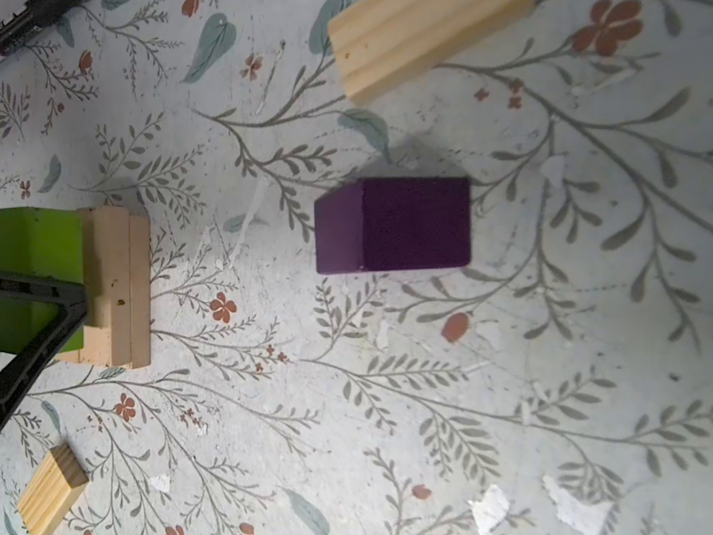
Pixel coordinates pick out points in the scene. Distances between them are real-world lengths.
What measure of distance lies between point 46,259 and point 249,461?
0.127 metres

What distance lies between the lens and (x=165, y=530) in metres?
0.235

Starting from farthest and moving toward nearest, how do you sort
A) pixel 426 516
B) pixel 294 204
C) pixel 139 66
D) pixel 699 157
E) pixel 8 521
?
pixel 8 521 → pixel 139 66 → pixel 294 204 → pixel 426 516 → pixel 699 157

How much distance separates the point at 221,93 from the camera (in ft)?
0.737

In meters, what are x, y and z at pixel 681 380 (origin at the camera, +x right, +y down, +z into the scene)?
(0.089, 0.032, 0.170)

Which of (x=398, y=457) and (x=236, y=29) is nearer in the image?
(x=398, y=457)

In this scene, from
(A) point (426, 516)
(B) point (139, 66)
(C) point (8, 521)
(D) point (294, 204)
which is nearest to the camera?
(A) point (426, 516)

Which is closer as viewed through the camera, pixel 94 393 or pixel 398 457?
pixel 398 457

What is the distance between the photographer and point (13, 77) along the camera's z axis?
0.918 feet

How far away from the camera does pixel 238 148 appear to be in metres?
0.222

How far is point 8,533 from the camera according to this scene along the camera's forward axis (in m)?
0.287

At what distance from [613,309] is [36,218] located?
212 millimetres

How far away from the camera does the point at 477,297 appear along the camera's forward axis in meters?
0.188

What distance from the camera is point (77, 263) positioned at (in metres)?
0.197

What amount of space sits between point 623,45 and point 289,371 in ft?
0.492

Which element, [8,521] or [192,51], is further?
[8,521]

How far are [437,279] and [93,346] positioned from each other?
162 mm

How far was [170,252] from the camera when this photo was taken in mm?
235

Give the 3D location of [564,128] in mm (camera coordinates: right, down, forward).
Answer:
(61, -40, 181)

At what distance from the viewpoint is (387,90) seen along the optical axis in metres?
0.196

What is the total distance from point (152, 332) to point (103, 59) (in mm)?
145

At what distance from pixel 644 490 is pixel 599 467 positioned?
0.47 inches

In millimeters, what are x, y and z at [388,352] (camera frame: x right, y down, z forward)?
(10, 31, 198)
